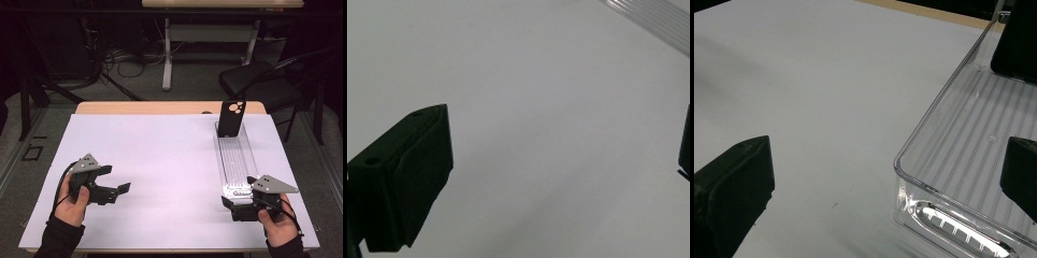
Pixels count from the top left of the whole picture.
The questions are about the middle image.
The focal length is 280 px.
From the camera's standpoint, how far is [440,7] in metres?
0.340

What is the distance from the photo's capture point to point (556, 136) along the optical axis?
0.825 ft

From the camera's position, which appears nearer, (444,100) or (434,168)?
(434,168)

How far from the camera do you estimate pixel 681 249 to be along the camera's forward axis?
204mm

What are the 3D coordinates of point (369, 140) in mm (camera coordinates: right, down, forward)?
(-117, 9, 236)

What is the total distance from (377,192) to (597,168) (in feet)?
0.643

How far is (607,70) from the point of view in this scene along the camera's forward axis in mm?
305

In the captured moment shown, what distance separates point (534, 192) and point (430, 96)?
0.129 m

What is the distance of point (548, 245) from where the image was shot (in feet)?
0.657

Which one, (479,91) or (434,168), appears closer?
(434,168)

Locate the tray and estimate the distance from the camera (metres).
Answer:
[675,9], 0.386 metres

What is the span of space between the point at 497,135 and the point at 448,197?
0.213 feet

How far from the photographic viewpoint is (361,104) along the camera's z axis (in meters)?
0.255

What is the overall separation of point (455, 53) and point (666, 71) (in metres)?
0.240

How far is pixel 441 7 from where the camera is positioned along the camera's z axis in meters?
0.340

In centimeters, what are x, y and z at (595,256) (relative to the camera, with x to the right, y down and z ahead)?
(5.5, 9.0, 19.8)

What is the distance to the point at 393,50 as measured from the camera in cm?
29.5

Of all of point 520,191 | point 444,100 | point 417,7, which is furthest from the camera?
point 417,7
